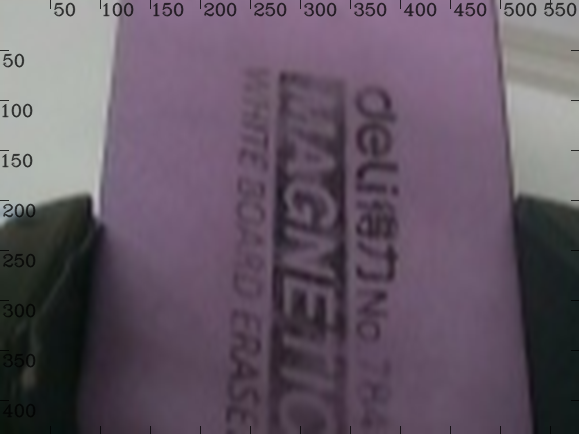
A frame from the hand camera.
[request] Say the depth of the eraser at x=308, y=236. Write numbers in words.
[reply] Four inches.
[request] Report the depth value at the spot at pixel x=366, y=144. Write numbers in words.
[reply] Four inches.
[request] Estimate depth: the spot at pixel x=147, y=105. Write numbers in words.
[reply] Four inches.
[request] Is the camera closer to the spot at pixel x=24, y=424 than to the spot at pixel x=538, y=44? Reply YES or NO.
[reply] YES.
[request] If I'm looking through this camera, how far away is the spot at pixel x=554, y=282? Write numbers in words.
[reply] Three inches.
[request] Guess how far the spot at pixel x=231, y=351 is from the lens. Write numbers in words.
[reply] Three inches.
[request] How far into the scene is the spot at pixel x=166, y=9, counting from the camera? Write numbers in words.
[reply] Four inches.
